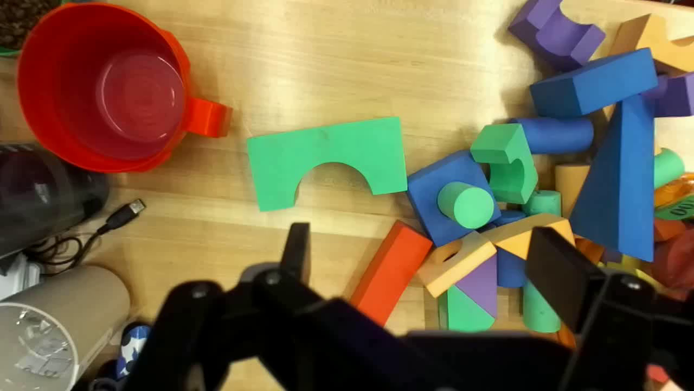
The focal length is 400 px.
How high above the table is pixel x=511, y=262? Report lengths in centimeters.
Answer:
3.5
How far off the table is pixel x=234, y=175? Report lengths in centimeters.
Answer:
0.0
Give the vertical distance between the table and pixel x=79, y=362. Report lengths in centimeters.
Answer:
11.5
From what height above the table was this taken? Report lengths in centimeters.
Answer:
43.2
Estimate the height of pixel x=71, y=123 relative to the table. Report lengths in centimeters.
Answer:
4.1
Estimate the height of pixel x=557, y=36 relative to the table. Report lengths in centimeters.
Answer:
2.8
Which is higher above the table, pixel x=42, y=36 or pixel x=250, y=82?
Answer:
pixel x=42, y=36
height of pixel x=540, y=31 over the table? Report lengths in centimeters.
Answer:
2.8
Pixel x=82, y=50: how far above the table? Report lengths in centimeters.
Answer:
3.4
